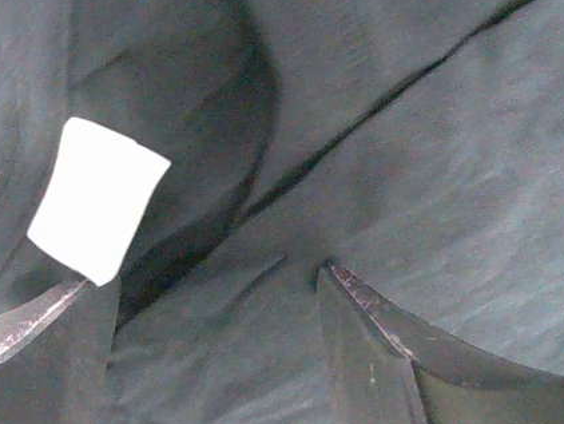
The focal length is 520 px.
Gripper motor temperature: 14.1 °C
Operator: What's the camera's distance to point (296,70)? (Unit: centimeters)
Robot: 11.9 cm.
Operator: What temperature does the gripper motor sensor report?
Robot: The gripper motor sensor reports 14.1 °C.
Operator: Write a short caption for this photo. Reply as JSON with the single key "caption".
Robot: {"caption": "Gripper jaws over wrinkled fabric with a small item nearby"}
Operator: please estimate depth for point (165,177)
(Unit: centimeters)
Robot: 12.6 cm.
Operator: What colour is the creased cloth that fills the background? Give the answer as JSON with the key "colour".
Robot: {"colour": "dark grey"}
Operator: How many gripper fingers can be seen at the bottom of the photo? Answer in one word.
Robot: Two
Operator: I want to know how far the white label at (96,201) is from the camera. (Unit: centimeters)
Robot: 12.7 cm.
